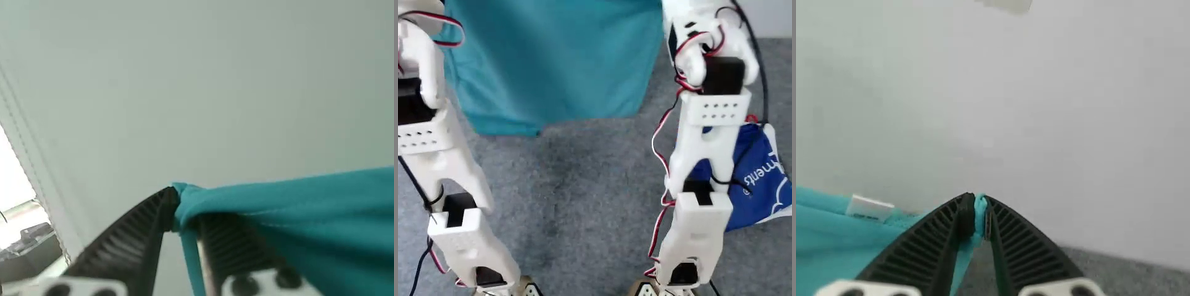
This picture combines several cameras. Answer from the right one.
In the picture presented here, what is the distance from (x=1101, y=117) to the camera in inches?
13.87

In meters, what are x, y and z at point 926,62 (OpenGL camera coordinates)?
(-0.075, 0.097, -0.320)

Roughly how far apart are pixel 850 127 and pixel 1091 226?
0.39 meters

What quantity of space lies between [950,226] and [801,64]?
0.33 metres

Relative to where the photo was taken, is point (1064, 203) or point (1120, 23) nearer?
point (1120, 23)

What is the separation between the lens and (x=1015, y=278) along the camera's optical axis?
82 mm

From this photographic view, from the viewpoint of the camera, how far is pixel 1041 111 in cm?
35.1

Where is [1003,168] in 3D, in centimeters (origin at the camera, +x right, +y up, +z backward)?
(1.6, -3.1, -41.0)

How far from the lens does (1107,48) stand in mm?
305

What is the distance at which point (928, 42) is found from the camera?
0.31 metres

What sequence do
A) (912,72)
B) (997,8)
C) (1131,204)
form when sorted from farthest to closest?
(1131,204), (912,72), (997,8)

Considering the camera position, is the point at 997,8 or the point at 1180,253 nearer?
the point at 997,8

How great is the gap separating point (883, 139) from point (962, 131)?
109mm

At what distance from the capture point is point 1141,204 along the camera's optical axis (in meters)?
0.43

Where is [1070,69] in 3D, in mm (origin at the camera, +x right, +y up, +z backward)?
(88, 89, -319)

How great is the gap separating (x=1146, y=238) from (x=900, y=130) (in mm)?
427

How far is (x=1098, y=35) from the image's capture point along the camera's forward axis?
0.981 ft

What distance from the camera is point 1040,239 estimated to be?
96 mm

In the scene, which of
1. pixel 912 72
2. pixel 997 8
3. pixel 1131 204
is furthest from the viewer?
pixel 1131 204

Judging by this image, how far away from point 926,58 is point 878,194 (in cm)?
24.5

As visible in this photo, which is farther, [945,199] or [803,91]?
[945,199]

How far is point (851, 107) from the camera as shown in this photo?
36.2cm

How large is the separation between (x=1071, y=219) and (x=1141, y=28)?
11.49 inches
